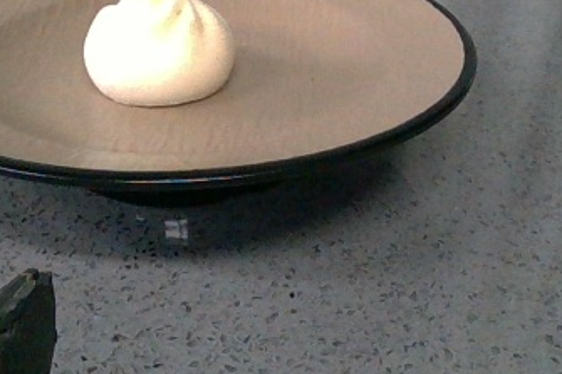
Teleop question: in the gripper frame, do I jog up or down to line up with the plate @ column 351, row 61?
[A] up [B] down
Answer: B
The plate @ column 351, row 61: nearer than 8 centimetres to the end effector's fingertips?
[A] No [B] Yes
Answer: A
